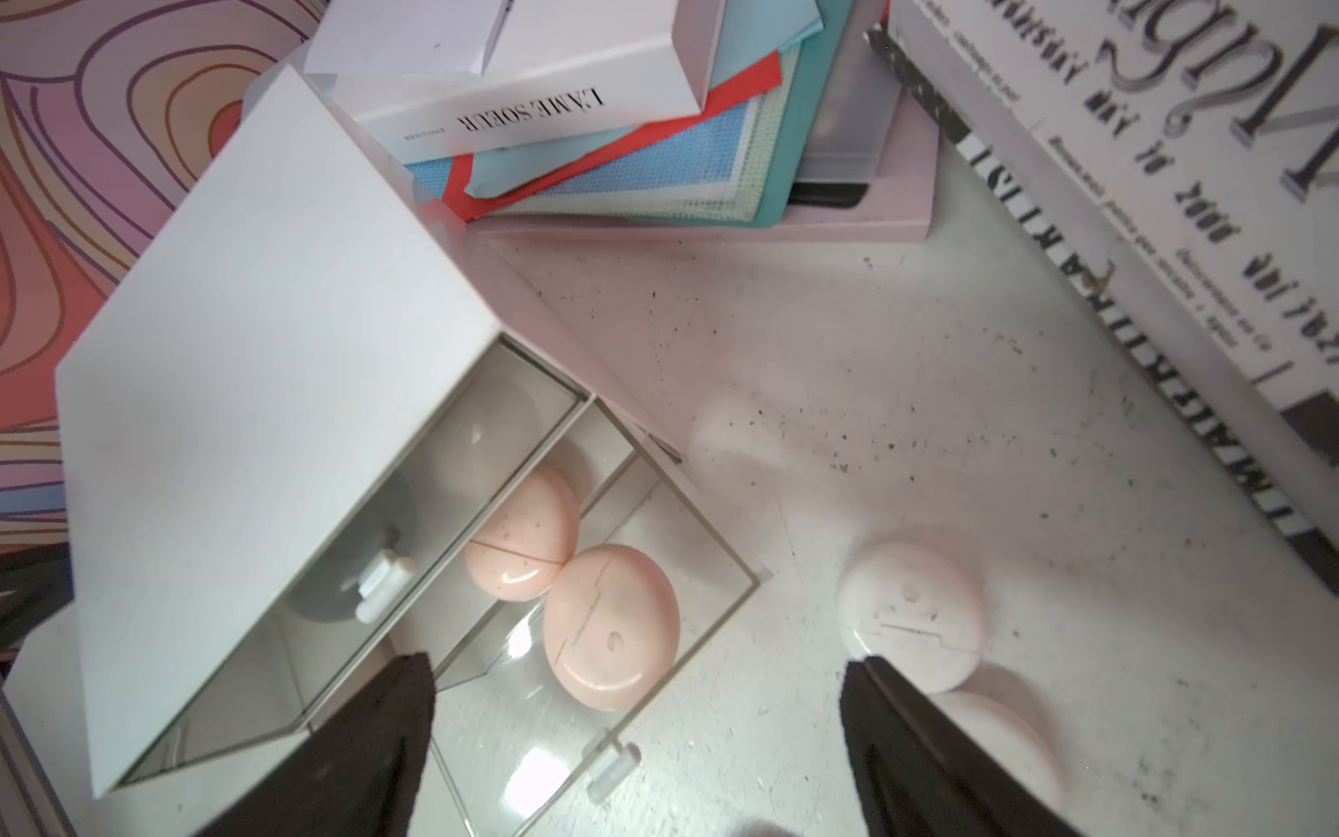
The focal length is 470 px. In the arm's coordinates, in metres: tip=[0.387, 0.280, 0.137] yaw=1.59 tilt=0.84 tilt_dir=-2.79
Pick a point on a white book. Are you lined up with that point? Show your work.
White book: at (593, 65)
Spot straight below the gripper: (747, 629)
Offset right in the image ≈ -0.046 m
Offset up in the image ≈ 0.238 m
Image right, in the arm's axes = (cos(yaw), sin(yaw)) = (cos(1.59), sin(1.59)) = (-0.019, 1.000)
Image up, in the arm's axes = (-sin(yaw), cos(yaw)) = (-1.000, -0.019)
Move = offset right * image right + offset up * image up = -0.046 * (-0.019, 1.000) + 0.238 * (-1.000, -0.019) = (-0.237, -0.051) m
Goal = tip + move = (0.387, 0.280) + (-0.237, -0.051) = (0.150, 0.229) m
Distance to move = sqrt((-0.237)^2 + (-0.051)^2) = 0.242 m
Lined up (within 0.02 m)? 0.242 >= 0.02, so no
